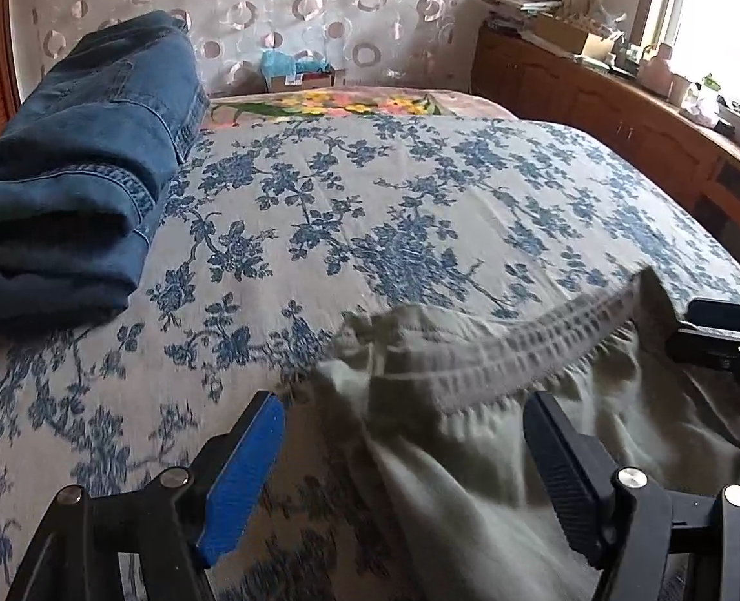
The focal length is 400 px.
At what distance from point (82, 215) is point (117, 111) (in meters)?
0.062

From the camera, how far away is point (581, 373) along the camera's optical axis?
15.6 centimetres

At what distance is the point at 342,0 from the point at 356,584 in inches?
81.15

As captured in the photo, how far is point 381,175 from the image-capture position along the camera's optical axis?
0.985 ft

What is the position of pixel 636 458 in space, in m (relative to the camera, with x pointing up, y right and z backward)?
(-0.066, 0.109, -0.129)

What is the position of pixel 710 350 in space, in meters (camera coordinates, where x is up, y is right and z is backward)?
(-0.026, 0.173, -0.148)

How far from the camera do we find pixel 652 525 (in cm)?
4.9

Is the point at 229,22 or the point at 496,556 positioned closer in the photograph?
the point at 496,556

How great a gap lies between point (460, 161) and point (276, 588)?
33.4cm

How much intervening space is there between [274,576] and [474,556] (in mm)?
68

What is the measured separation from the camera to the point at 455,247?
0.243 meters

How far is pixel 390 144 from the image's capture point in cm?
34.6

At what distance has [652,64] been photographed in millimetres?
1144

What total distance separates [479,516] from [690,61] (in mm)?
1984

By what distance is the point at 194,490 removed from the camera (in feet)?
0.230

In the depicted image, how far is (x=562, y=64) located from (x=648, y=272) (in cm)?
169.0

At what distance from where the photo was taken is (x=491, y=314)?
0.673 ft

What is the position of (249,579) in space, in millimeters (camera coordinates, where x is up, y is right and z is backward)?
(-95, -43, -108)

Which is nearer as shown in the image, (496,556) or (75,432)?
(496,556)

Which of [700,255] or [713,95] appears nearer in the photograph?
[700,255]

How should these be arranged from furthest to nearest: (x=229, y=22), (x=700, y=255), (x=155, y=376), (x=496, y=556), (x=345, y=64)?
(x=345, y=64) → (x=229, y=22) → (x=700, y=255) → (x=155, y=376) → (x=496, y=556)

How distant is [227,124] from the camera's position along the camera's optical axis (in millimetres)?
950

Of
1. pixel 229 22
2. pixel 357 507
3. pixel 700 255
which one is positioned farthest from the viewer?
pixel 229 22
